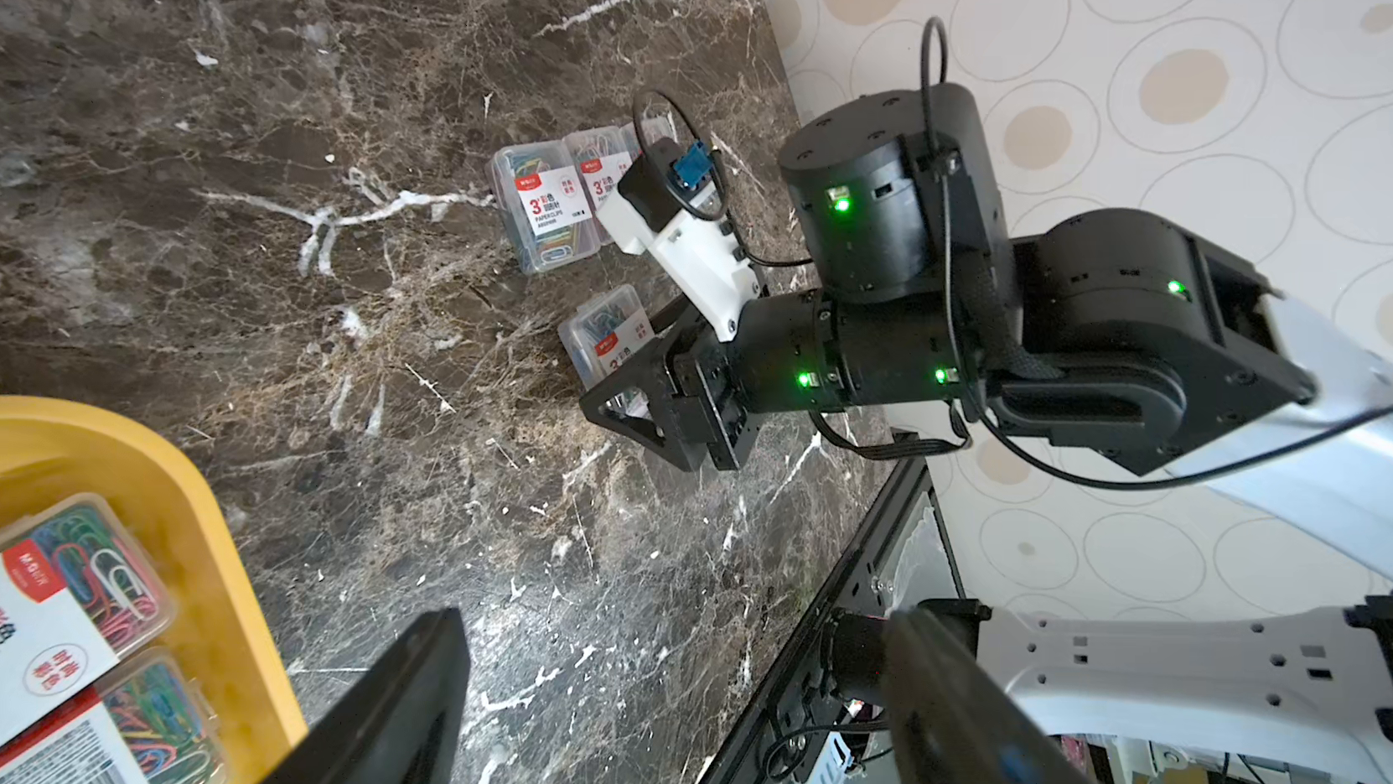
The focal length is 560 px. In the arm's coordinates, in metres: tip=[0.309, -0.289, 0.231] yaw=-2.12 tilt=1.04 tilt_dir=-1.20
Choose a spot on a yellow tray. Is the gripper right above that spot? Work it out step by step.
Yellow tray: pixel (6, 456)
Where the gripper would land: (306, 555)
Error right in the image ≈ -0.092 m
Error up in the image ≈ 0.034 m
Image right, in the arm's axes = (cos(yaw), sin(yaw)) = (cos(-2.12), sin(-2.12)) = (-0.522, -0.853)
Image up, in the arm's axes = (-sin(yaw), cos(yaw)) = (0.853, -0.522)
Move = error right × image right + error up × image up = -0.092 × (-0.522, -0.853) + 0.034 × (0.853, -0.522) = (0.077, 0.061) m
Target = tip + move = (0.309, -0.289) + (0.077, 0.061) = (0.386, -0.228) m
Length of the move = √(0.077² + 0.061²) = 0.098 m
Lined up (within 0.02 m)? 0.098 ≥ 0.02, so no
